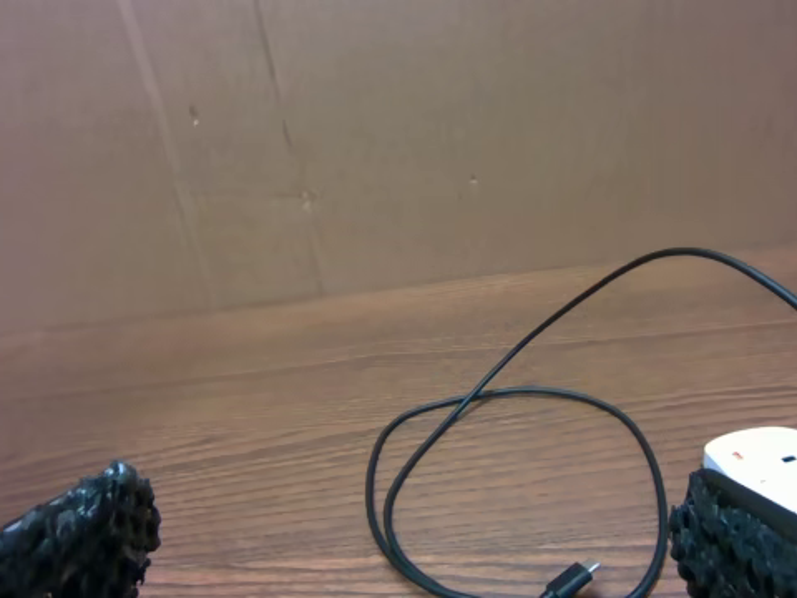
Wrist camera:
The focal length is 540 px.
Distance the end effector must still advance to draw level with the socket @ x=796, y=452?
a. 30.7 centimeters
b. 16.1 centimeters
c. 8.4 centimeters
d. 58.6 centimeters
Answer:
b
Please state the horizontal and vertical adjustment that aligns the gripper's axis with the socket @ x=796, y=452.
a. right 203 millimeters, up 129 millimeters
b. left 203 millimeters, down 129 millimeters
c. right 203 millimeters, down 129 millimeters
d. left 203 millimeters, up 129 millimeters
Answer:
c
